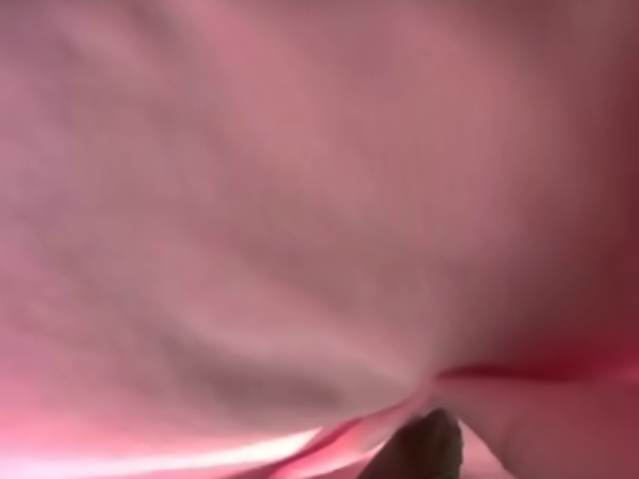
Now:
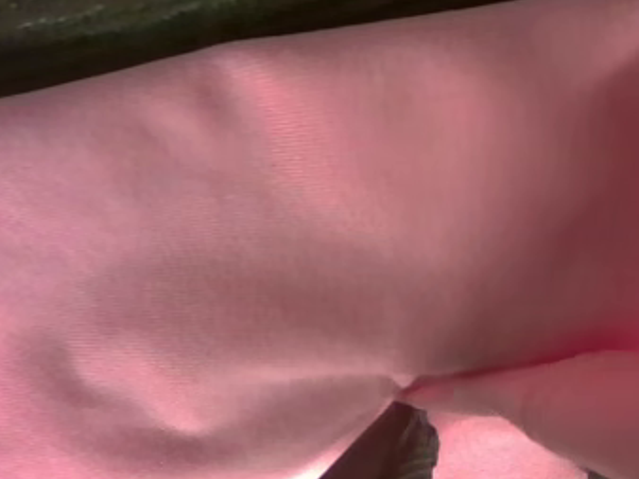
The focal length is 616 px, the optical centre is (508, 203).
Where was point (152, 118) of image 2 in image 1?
moved
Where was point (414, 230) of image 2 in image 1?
moved
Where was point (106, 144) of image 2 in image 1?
moved
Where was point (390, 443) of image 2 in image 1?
on the gripper
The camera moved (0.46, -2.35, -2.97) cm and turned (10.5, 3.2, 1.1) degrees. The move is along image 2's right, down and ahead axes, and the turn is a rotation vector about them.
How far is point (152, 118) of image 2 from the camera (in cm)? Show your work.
Same point in image 1: it moved, so can't triangulate
Depth by eye ~ 7.5 cm
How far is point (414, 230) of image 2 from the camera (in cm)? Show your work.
Same point in image 1: it moved, so can't triangulate
Depth by eye ~ 8.0 cm
